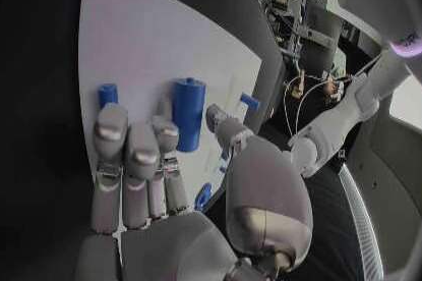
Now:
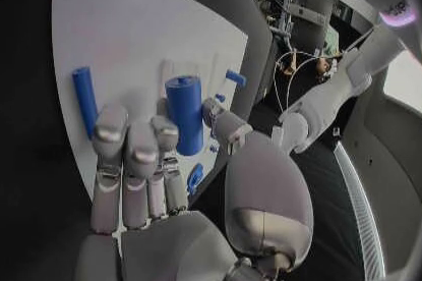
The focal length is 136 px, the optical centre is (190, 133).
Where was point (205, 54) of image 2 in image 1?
[221, 76]
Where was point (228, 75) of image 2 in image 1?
[242, 99]
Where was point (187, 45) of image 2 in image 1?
[205, 66]
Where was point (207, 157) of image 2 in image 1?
[216, 177]
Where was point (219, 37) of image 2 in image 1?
[234, 59]
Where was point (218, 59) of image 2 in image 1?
[232, 81]
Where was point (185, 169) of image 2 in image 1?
[194, 189]
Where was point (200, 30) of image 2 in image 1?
[218, 51]
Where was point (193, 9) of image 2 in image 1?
[212, 31]
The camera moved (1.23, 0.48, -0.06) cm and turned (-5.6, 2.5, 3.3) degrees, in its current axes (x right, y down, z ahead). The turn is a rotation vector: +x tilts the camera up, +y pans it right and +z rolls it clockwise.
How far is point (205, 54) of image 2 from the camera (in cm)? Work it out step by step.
In image 1: (221, 76)
Lens distortion: too large to triangulate
Estimated depth: about 20.7 cm
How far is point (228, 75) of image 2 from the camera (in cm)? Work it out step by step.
In image 1: (242, 99)
Lens distortion: too large to triangulate
Estimated depth: about 27.4 cm
